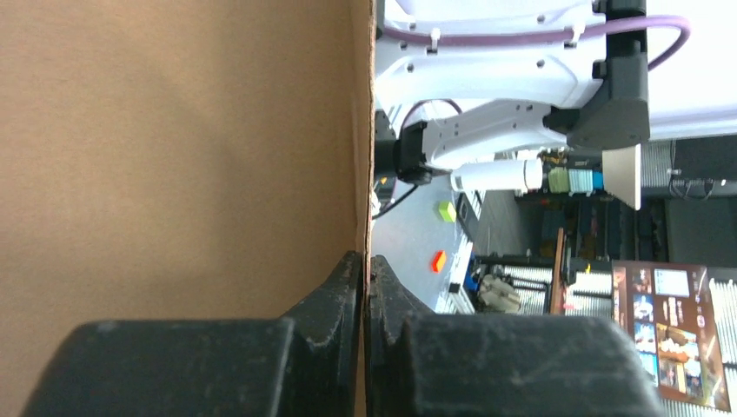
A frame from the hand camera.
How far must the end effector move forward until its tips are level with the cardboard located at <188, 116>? around 44 mm
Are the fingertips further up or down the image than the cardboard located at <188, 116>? down
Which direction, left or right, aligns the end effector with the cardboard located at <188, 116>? left
